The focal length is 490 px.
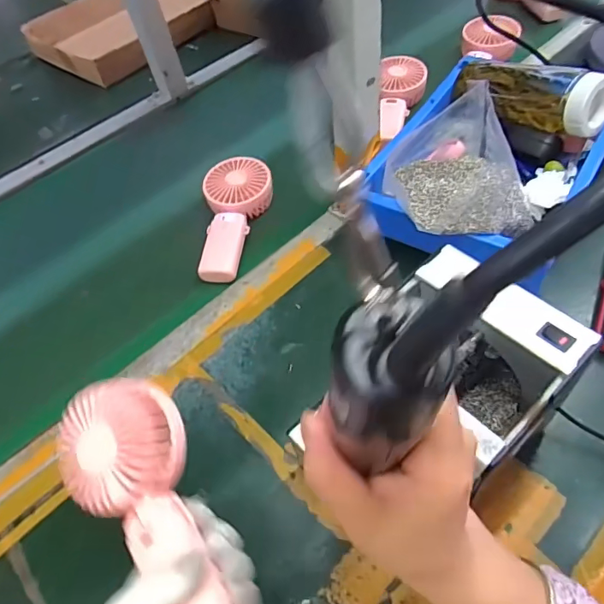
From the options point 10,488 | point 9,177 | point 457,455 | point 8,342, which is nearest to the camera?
point 457,455

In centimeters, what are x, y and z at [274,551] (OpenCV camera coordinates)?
(-2.2, 20.1, 39.6)

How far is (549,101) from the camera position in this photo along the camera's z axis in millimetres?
552

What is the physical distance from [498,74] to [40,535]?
2.337 ft

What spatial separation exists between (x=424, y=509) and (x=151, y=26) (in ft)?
2.599

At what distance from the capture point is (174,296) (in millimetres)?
581

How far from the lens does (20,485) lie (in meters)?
0.457

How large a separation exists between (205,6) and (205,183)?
20.08 inches

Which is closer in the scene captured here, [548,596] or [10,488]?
[548,596]

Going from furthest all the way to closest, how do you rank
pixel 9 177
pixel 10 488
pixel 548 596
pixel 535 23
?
pixel 535 23
pixel 9 177
pixel 10 488
pixel 548 596

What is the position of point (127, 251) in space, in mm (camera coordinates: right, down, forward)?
(-225, -64, 630)

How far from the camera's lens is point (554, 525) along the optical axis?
1.261 ft

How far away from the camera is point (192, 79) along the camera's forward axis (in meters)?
0.859

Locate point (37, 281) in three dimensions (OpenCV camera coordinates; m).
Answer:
(-0.337, -0.026, 0.623)

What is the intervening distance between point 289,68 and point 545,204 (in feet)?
1.942

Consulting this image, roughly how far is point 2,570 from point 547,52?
99.8cm

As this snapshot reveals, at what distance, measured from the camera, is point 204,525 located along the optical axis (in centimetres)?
33.7

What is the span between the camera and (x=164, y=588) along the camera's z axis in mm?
296

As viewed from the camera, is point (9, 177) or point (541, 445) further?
point (9, 177)

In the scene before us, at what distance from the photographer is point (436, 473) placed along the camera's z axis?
0.204 m

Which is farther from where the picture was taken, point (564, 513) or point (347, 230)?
point (347, 230)

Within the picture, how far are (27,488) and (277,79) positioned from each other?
29.17 inches

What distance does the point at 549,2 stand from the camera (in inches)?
33.46
